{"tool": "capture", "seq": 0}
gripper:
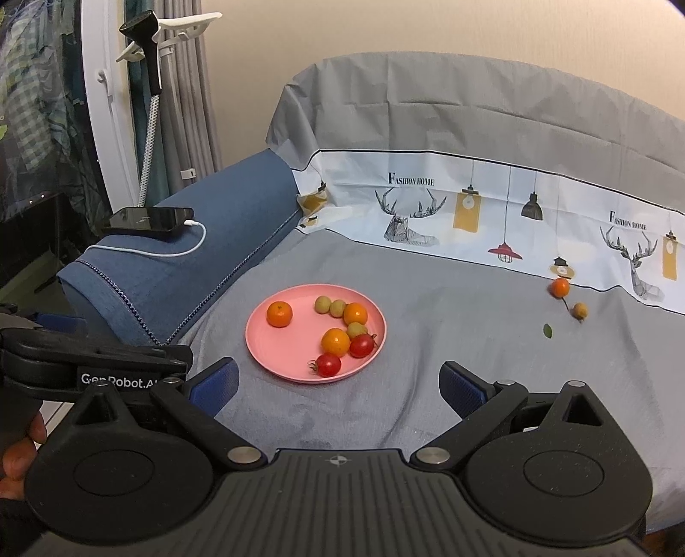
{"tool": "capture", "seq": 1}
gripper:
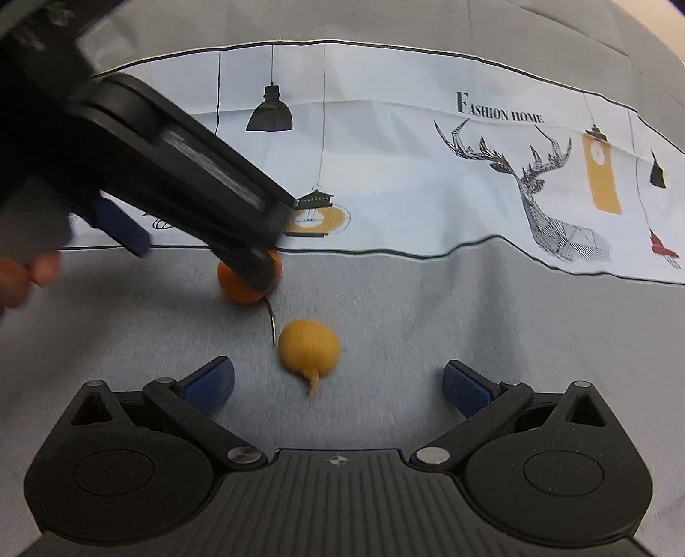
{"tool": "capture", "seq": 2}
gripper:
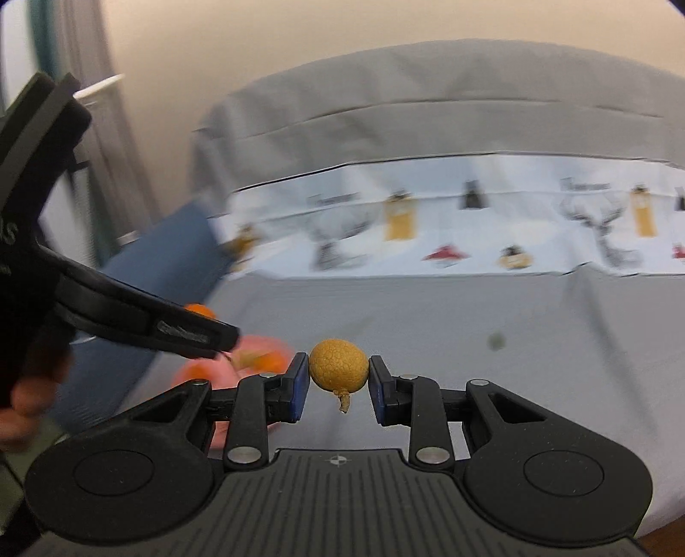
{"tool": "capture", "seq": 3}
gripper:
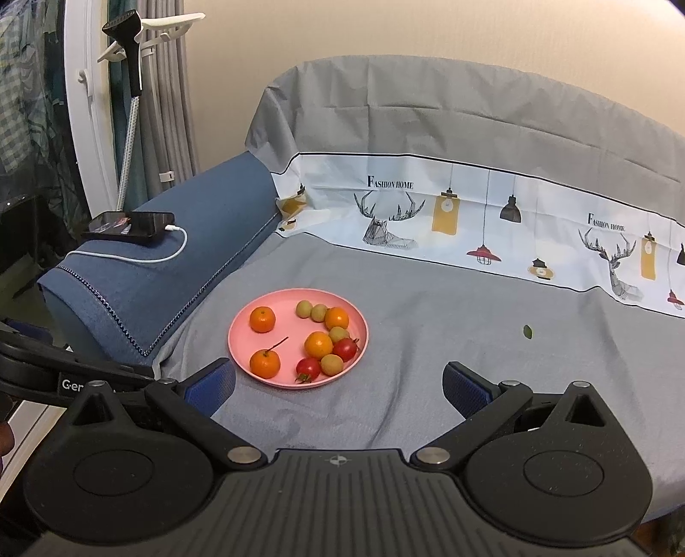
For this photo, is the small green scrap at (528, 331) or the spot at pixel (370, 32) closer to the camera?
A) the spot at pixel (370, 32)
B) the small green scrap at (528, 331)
B
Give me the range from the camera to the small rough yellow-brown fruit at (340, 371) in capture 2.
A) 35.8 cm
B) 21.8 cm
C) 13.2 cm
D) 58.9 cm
C
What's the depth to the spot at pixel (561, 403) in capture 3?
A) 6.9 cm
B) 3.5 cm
A
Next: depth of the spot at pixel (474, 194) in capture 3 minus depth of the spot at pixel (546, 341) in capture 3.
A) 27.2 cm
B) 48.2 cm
A
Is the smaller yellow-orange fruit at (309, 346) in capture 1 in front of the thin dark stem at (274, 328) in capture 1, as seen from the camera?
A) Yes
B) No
A
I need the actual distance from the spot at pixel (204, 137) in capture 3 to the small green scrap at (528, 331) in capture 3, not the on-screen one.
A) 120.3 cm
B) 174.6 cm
A
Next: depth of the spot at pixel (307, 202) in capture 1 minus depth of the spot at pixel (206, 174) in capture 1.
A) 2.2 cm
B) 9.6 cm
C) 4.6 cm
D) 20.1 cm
D
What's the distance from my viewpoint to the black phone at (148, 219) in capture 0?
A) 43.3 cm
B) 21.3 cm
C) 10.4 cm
A
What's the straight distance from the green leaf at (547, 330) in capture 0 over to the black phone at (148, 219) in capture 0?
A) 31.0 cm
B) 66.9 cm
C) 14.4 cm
B
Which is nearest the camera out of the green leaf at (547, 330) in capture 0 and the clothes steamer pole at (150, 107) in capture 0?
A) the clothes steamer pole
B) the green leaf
B
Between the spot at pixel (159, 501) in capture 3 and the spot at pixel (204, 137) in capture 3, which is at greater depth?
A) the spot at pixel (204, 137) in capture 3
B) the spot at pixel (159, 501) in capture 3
A
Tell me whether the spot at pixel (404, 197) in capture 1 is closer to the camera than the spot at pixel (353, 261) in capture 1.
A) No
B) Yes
A
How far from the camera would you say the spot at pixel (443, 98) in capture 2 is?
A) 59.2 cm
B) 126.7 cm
A
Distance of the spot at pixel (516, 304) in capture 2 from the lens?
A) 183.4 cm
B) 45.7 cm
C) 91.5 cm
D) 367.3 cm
B
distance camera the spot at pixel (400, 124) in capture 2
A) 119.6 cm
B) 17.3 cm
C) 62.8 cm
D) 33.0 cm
C
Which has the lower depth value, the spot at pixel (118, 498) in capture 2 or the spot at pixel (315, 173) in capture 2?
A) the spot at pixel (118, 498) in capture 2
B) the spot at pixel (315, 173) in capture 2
A
